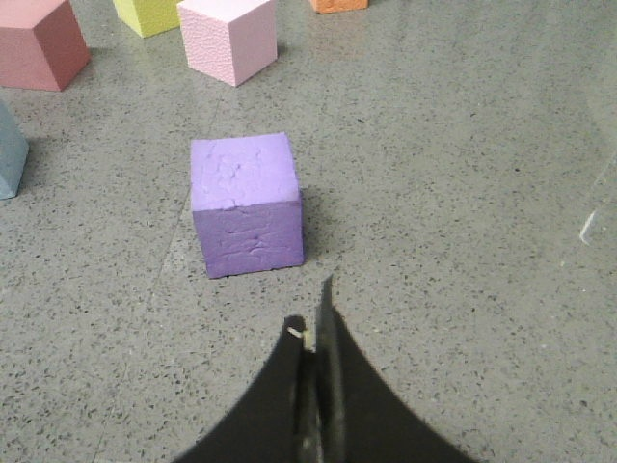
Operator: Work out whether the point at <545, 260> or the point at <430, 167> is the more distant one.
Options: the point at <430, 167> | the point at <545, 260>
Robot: the point at <430, 167>
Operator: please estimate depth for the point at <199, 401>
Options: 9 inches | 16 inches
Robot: 9 inches
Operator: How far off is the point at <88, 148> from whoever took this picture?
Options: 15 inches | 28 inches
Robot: 15 inches
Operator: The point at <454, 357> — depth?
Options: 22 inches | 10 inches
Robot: 10 inches
